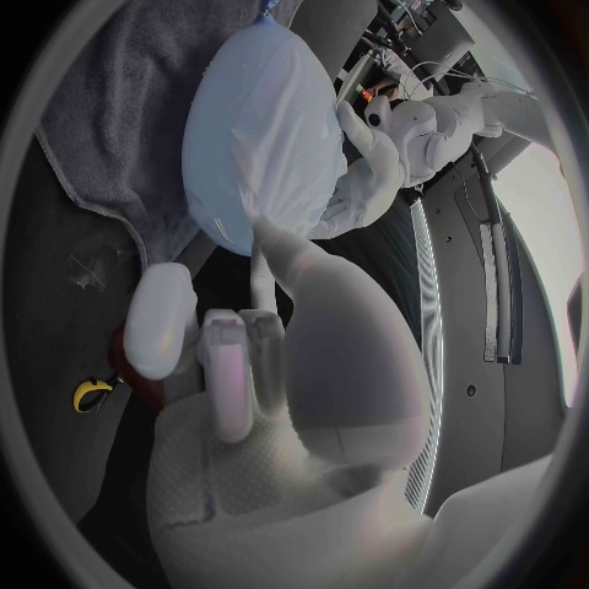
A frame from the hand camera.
**Say how far pixel (334, 223) is from pixel (410, 134). [inches] Roughly is fine. Just the number.**
7

**What's the depth of pixel (150, 198) in this frame, in inches? Roughly is fine. Just the number.**
5

**Which one's nearer, pixel (395, 174) or pixel (401, 247)?**
pixel (395, 174)

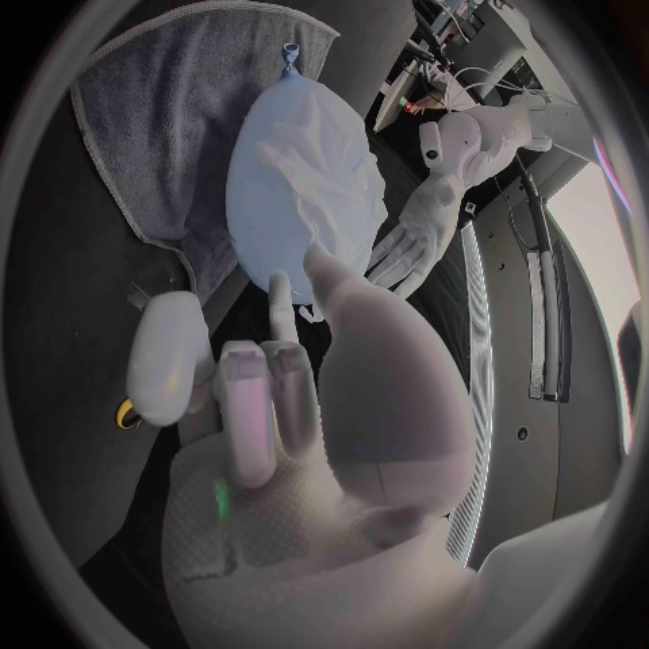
**Say how far pixel (476, 367) is from pixel (185, 279). [inches] Roughly is fine. Just the number.**
69

**What's the depth of pixel (467, 350) in this frame, in inches? Roughly is fine. Just the number.**
49

**Which one's nearer, pixel (162, 254) or pixel (464, 244)?**
pixel (162, 254)

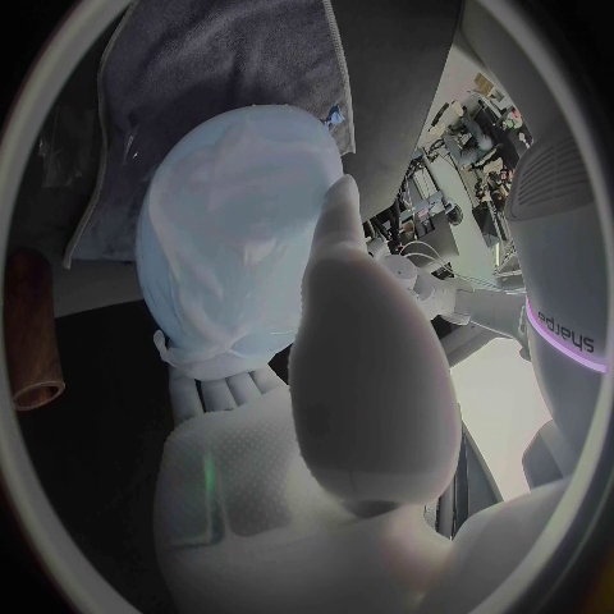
**Say how far pixel (440, 259) is from pixel (367, 164). [inches] Roughly is fine. Just the number.**
40

**What's the depth of pixel (440, 259) in this frame, in inches? Roughly is fine. Just the number.**
37

**Which one's nearer, pixel (374, 142) or pixel (367, 164)?**
pixel (374, 142)

